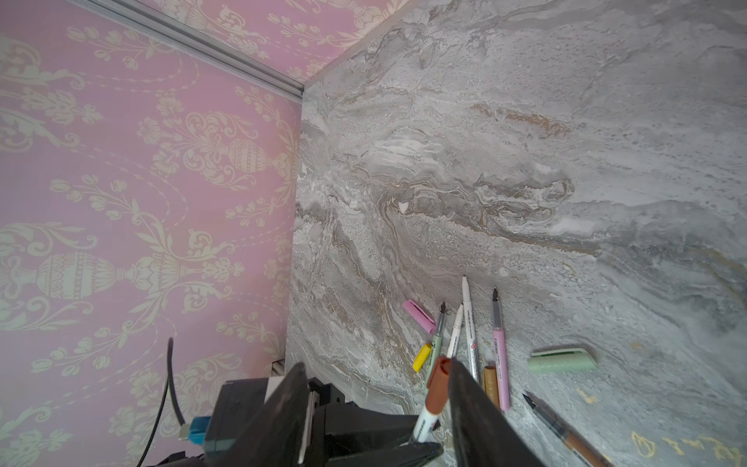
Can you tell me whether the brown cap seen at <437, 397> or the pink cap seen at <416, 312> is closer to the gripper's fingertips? the brown cap
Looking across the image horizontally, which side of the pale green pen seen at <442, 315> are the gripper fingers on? left
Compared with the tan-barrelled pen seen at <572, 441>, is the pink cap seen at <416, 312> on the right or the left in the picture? left
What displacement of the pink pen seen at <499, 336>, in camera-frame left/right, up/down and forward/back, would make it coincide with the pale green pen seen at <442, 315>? left: 5.0 cm, then up: 0.5 cm, then forward: 5.6 cm
